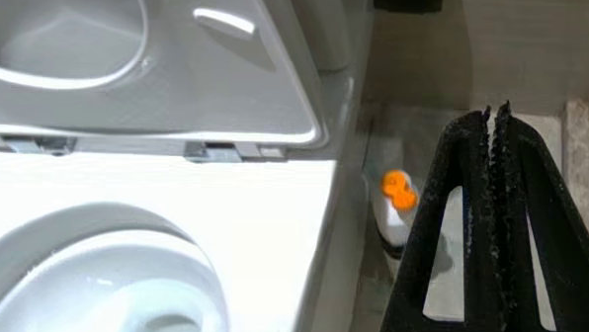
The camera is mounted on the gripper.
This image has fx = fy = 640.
At what distance from the camera does the spot at pixel (220, 51) appear? -> Close to 0.492 meters.
Answer this for the image: the spot at pixel (530, 20) closer to the camera than the spot at pixel (196, 22)? -> No.
depth of the spot at pixel (429, 67) -> The camera is 0.963 meters from the spot at pixel (429, 67).
How far from the camera would you say the spot at pixel (33, 316) is? -> It's about 0.711 meters away.
How far off is the spot at pixel (418, 108) from whoever took this picture? -> 1.071 meters or so.
Could you estimate how far the spot at pixel (569, 153) is from the camera? -> It's roughly 0.921 meters from the lens.
how far is it the spot at pixel (429, 67) to the spot at pixel (33, 316) -> About 0.615 meters.
